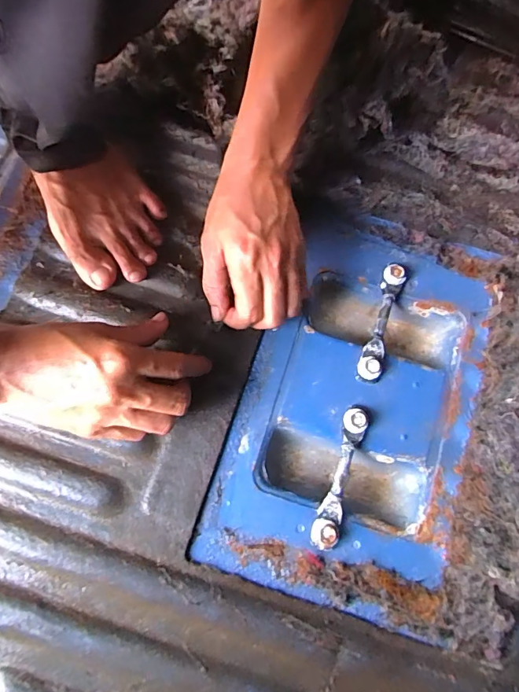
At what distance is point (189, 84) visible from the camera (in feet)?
1.443

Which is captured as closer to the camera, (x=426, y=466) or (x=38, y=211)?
(x=426, y=466)

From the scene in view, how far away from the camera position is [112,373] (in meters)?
0.316

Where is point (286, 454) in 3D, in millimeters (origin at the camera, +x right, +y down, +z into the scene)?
(26, 105, 423)

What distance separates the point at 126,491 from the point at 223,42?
16.55 inches

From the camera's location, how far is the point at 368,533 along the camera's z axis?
1.238ft

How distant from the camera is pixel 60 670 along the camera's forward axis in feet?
1.120

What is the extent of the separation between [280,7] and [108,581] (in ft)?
1.496

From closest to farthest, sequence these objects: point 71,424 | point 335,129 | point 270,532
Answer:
1. point 71,424
2. point 270,532
3. point 335,129

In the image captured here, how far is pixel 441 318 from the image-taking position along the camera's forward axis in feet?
1.444

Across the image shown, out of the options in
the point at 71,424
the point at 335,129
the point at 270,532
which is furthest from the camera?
the point at 335,129

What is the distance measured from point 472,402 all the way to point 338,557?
0.187 meters

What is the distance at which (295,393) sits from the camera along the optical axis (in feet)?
1.344

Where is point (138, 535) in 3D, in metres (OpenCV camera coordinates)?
(-0.102, 0.160, 0.370)

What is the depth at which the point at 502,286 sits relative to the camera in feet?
1.396

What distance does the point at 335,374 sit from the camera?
0.416 m

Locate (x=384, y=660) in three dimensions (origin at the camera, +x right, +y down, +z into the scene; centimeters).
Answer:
(9.9, 25.0, 34.7)

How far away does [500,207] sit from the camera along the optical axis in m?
0.452

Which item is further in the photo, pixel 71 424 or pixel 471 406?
pixel 471 406

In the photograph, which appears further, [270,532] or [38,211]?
[38,211]

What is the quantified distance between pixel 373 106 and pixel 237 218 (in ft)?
0.587

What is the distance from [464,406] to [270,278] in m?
0.221

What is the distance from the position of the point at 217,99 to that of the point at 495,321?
347 mm
